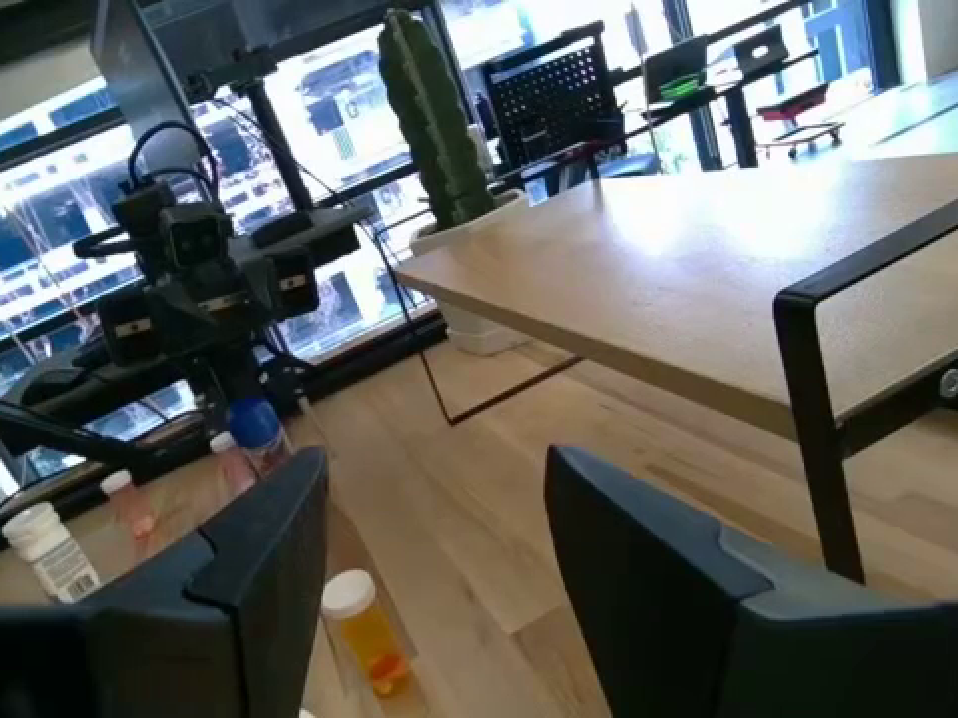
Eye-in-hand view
The sideways and vertical offset from the gripper's axis to the orange vial at (348, 601) is 0.03 m left and 0.16 m down.
The range from the camera to the orange vial at (348, 601) is 0.31 m.
